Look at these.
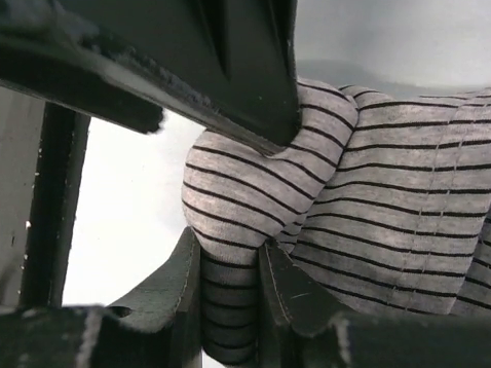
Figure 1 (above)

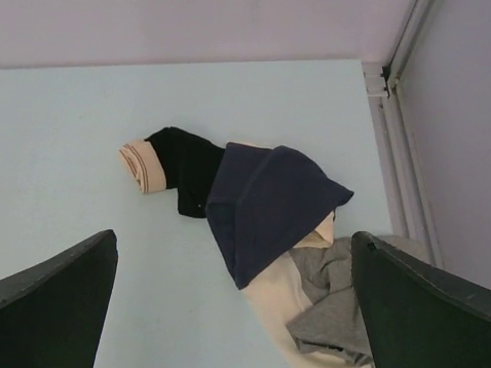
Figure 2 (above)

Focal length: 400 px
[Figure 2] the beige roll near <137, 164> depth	53.4 cm.
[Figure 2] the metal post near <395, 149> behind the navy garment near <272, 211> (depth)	8.8 cm.
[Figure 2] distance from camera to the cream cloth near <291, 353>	44.7 cm.
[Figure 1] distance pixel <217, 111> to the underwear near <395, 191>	6.7 cm.
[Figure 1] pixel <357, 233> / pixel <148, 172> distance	10.9 cm.
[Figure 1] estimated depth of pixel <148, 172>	19.8 cm.
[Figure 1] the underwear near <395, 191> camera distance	12.6 cm.
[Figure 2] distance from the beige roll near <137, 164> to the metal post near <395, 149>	36.7 cm.
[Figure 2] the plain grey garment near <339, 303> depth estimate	44.5 cm.
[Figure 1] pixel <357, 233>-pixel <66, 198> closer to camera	Pixel <357, 233>.
